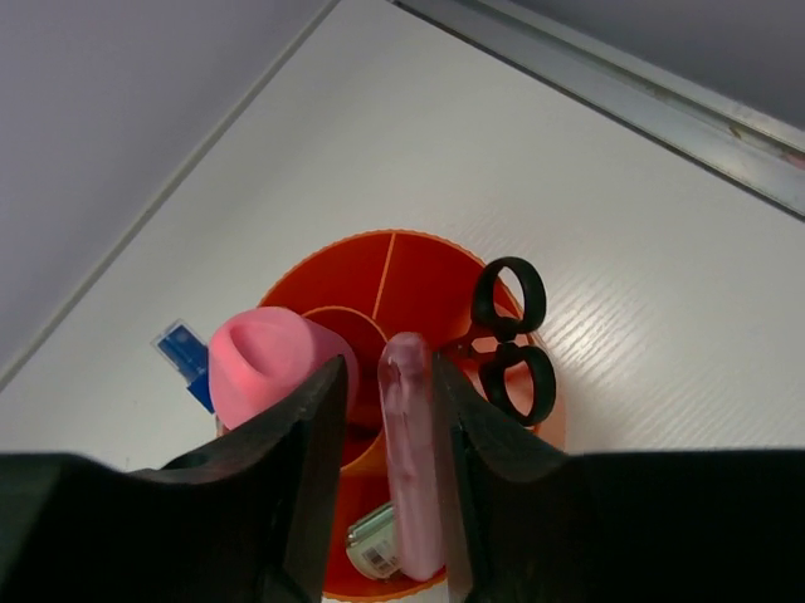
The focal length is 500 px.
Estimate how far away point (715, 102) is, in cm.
28.2
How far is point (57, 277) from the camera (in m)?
0.484
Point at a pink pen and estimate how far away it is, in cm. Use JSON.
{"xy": [404, 371], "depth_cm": 14.5}
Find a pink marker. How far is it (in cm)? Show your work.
Position in the image: (267, 351)
Endpoints: (209, 374), (352, 351)
Size in the image = sqrt((352 - 209)^2 + (374 - 351)^2) = 145 px
Real size ≈ 4.6 cm
Distance = focal length * real size / size in the image = 500 * 4.6 / 145 = 15.9 cm
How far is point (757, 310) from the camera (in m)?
0.230
